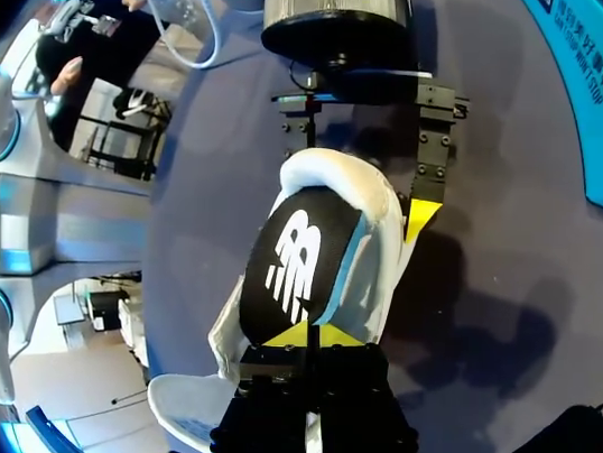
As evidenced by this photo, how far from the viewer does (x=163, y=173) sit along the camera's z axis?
381 mm

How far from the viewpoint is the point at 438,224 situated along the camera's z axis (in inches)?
6.70

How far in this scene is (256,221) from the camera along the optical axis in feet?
0.848

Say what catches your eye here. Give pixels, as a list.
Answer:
- black insole (293, 267)

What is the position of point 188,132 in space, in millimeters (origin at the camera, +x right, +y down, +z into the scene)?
(-196, -162, 352)

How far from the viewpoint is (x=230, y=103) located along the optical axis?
0.306 meters

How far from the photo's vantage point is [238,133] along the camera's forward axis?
289 mm

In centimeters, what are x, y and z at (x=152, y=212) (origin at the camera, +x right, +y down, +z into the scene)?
(-28.4, -2.9, 38.7)

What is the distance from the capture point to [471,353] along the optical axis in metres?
0.142

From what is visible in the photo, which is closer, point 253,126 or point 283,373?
point 283,373

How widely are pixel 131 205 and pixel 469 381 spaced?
87.8cm

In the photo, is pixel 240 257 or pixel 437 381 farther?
pixel 240 257

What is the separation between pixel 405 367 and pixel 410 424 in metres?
0.075

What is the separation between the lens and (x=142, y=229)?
63.9 cm

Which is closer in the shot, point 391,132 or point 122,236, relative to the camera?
point 391,132

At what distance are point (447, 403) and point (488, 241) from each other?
156 millimetres

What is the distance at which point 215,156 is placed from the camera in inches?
12.02

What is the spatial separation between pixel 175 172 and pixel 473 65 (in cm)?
44.9
